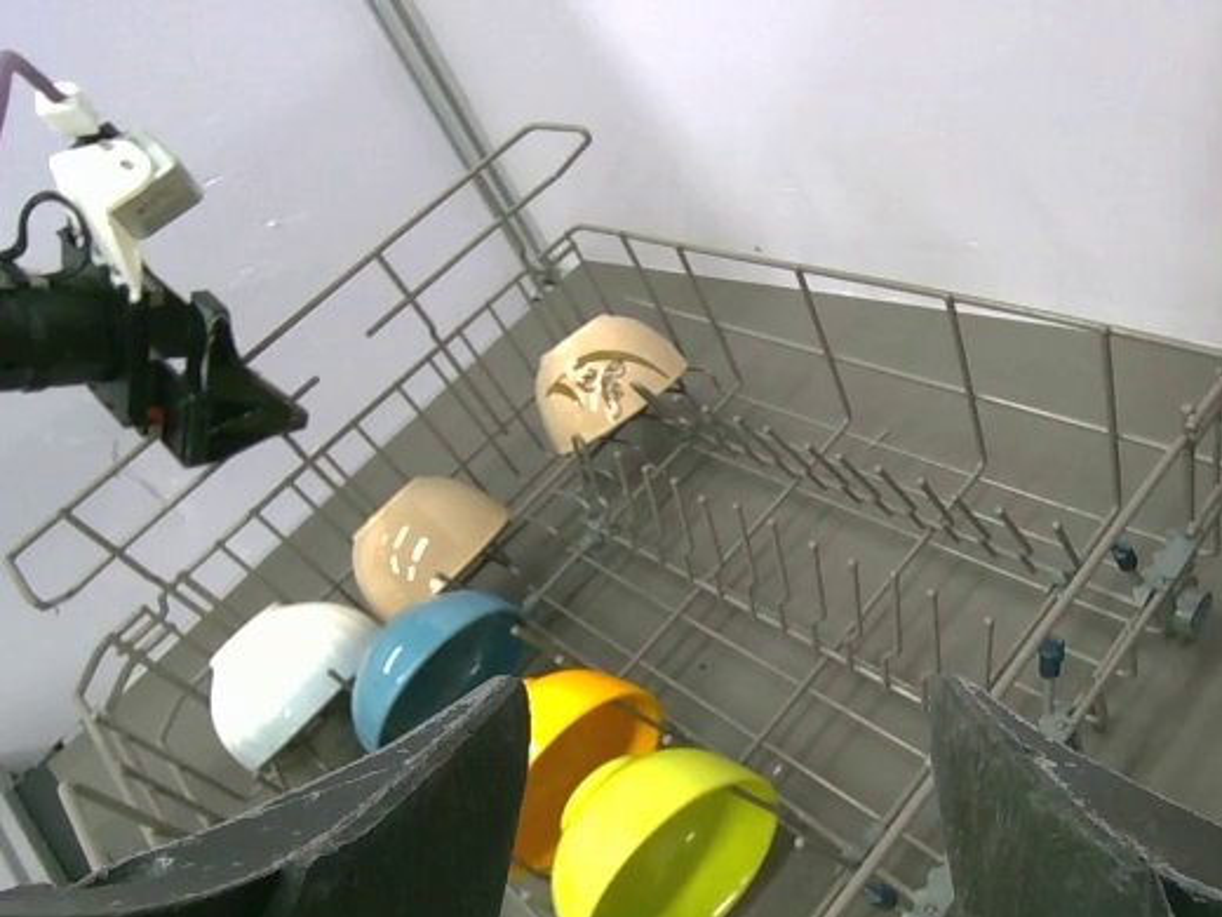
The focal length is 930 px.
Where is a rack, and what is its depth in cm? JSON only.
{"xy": [870, 504], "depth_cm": 62.8}
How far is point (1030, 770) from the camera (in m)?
0.103
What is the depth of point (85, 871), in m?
0.679
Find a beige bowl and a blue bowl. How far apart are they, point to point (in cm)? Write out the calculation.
Beige bowl: pixel (431, 530), depth: about 60.7 cm
Blue bowl: pixel (447, 645), depth: about 51.0 cm
Offset in the image plane: about 8.1 cm
Depth offset = 60.7 - 51.0 = 9.7 cm
Distance = sqrt(offset in the image plane^2 + depth offset^2) = sqrt(8.1^2 + 9.7^2) = 12.6 cm
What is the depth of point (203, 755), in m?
0.712
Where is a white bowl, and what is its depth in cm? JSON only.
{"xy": [278, 668], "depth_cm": 55.0}
